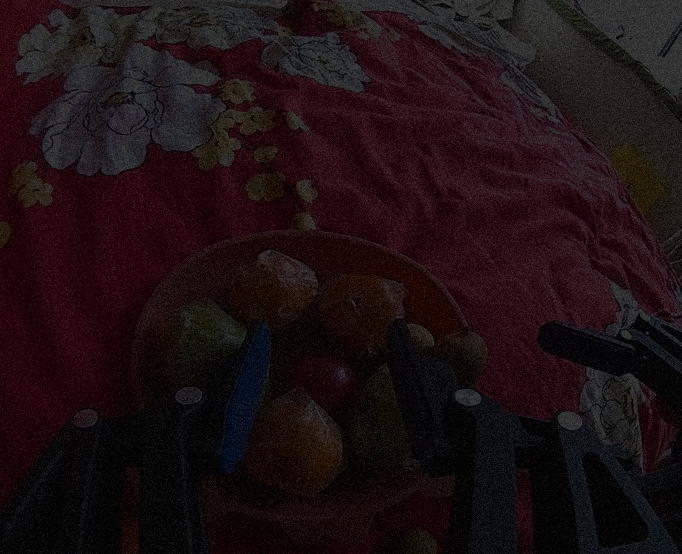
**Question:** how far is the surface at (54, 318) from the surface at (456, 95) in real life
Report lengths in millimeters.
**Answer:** 398

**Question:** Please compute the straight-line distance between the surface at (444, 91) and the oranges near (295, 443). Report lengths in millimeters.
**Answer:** 354

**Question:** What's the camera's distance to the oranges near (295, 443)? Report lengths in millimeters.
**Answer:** 113

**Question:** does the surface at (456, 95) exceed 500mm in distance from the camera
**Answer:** no

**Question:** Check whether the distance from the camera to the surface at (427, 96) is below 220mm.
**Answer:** no

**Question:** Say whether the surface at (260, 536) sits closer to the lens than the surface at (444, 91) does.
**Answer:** yes

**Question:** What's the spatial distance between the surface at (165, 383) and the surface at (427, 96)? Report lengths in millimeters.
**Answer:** 333

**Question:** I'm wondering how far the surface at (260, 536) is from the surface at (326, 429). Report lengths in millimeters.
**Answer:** 58

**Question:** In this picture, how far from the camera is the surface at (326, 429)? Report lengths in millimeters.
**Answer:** 122

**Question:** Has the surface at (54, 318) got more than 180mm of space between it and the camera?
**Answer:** no

